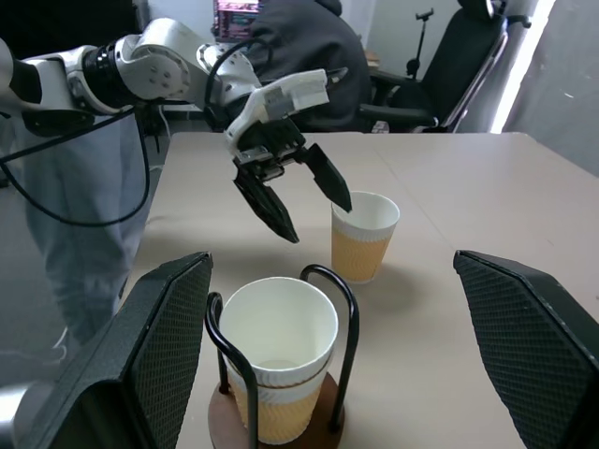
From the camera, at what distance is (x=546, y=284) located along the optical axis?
74mm

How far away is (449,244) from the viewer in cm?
47.1

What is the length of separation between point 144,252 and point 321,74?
291 millimetres

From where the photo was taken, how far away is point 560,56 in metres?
1.104

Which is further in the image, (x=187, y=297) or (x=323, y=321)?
(x=323, y=321)

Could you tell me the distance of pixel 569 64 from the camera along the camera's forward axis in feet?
3.482

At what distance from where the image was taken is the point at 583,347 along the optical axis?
0.060 meters

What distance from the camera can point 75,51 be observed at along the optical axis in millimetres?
354

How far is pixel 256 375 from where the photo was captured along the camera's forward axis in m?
0.200

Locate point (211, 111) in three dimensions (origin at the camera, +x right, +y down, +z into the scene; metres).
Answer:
(-0.079, -0.108, 0.351)

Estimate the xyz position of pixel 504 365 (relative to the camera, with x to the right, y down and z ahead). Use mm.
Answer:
(46, 31, 80)

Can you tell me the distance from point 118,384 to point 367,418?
271 mm

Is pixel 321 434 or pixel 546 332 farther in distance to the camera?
pixel 321 434

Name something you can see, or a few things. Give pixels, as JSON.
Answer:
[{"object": "seated person", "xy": [304, 56]}]

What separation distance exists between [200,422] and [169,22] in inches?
13.43

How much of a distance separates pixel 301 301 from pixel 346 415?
0.342 feet

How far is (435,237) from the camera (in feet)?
1.585
